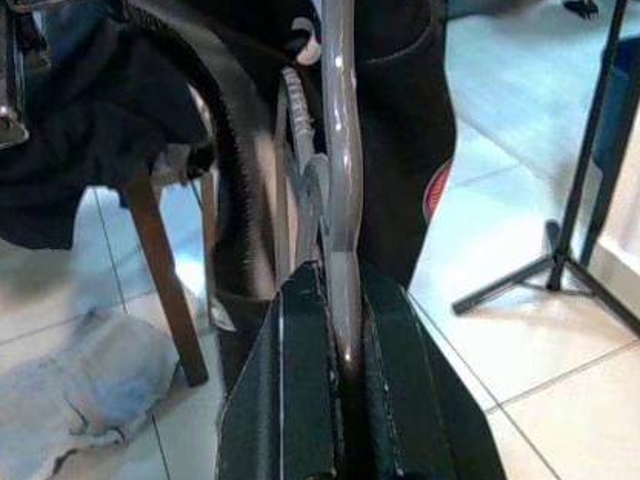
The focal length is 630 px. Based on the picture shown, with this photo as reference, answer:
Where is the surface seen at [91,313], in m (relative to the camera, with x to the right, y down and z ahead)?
(-0.445, 0.142, 1.202)

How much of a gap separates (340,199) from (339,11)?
2.9 centimetres

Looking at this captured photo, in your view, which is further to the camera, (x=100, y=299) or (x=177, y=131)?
(x=100, y=299)

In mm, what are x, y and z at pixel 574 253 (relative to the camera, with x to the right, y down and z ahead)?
(486, 23, 1226)

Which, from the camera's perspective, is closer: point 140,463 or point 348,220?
point 348,220

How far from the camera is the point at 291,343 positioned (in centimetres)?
7.6

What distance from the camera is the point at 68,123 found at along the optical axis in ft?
2.243

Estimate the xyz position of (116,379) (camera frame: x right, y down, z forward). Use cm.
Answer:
(-34.5, 23.4, 105.3)

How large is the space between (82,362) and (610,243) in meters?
0.971

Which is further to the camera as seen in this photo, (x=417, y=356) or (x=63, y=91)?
(x=63, y=91)

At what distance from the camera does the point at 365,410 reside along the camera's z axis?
0.078 metres

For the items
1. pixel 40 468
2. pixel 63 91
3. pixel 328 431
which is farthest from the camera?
pixel 40 468

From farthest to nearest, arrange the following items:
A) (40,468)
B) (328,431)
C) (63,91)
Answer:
(40,468), (63,91), (328,431)

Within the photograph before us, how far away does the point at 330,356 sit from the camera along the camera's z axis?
0.077 meters

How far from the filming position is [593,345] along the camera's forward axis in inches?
42.02

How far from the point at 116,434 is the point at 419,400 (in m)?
1.019

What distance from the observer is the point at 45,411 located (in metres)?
1.038

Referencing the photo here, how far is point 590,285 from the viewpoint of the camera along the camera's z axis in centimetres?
112.6

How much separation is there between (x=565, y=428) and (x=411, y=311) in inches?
39.04

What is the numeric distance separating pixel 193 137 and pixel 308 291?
77.1cm

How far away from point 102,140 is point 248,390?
70.8cm

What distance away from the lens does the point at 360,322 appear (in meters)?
0.083

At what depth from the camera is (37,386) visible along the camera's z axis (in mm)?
1079
